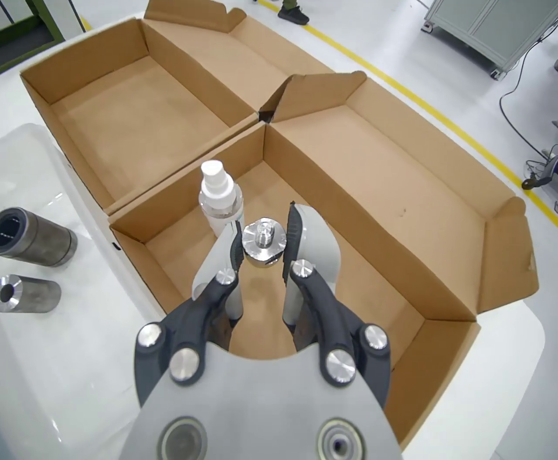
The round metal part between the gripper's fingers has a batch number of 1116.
Could you estimate how much farther pixel (294, 99) is from the camera than the white spray bottle seen at (219, 201)? Report lengths in centimetres.
Answer:
Roughly 8.8 cm
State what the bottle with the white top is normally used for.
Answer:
It is normally used for holding and dispensing a liquid.
I want the one farther from the camera, pixel (474, 333) or pixel (254, 28).
Answer:
Pixel (254, 28)
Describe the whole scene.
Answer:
A robot gripper holds a round metal part above an open cardboard box, with another open box beside it. To the left, metal cylinders sit in a white tray on a white table. Behind the table is a pale floor with a yellow line, a grey cabinet and part of a person's leg and dark shoe.
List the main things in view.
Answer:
In view are a gripper, a round metal part, two open cardboard boxes, a bottle with a white top, metal cylinders, a white tray, a white table and a grey cabinet.
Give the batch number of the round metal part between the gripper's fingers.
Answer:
1116
